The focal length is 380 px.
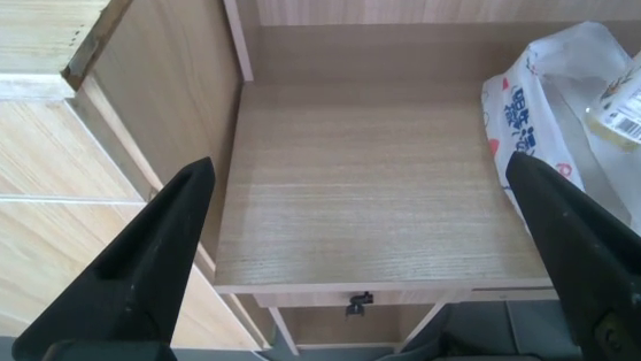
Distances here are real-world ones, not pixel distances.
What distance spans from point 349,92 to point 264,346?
734mm

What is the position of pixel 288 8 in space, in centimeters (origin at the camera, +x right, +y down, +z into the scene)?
(-5.4, -29.8, 65.8)

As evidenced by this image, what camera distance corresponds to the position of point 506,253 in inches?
17.30

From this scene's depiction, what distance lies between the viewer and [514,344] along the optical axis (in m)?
1.04

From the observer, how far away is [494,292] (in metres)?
0.52

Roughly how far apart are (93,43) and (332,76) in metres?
0.40

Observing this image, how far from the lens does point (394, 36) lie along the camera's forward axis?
670mm

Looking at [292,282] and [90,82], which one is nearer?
[90,82]

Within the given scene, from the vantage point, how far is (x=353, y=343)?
95.7 centimetres

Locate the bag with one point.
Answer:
[564, 120]

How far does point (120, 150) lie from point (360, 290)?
0.30 metres

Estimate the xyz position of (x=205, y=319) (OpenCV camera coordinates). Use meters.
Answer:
(-0.220, 0.265, 0.722)

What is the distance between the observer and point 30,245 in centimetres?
44.5

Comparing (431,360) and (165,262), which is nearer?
(165,262)

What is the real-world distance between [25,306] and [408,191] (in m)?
0.71

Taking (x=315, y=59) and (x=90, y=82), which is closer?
(x=90, y=82)

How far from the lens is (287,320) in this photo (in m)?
0.74

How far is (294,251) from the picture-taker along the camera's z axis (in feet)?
1.45
